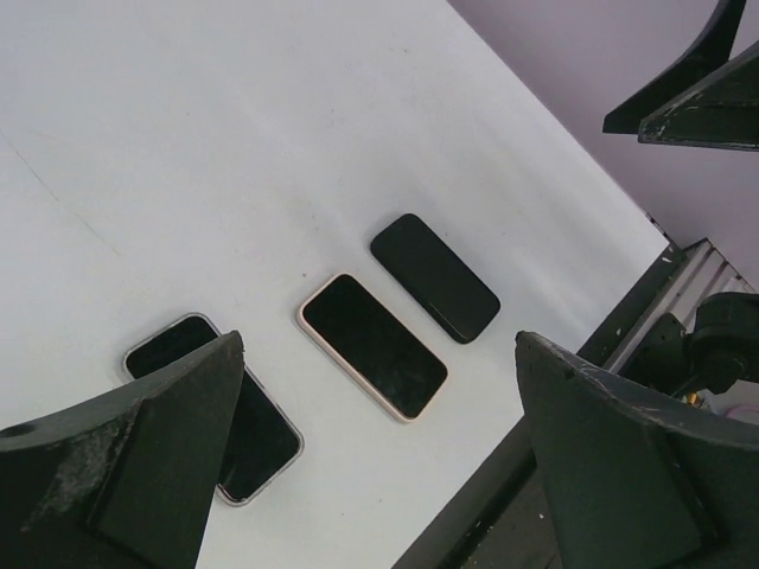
gap fingertips the black phone case at pixel x=415, y=255 (mm) ... 364
